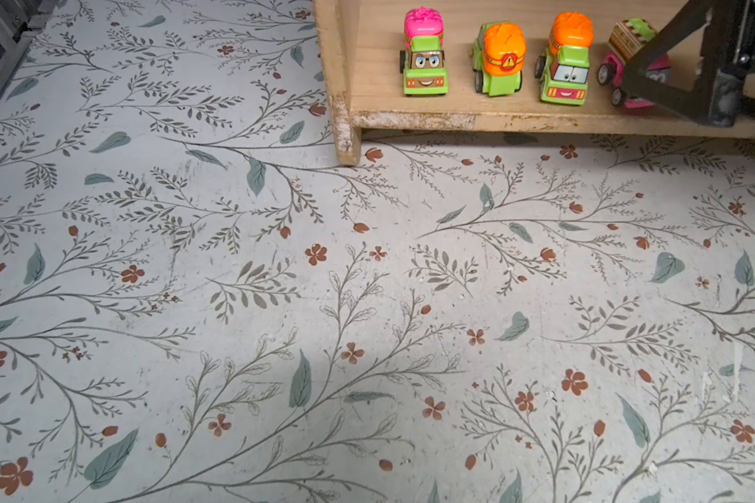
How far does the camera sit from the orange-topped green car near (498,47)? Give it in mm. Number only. 249
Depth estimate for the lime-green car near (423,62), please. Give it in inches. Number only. 10.1
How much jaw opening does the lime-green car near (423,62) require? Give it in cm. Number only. 2.9
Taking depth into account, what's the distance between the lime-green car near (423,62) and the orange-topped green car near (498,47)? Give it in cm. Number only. 4.8
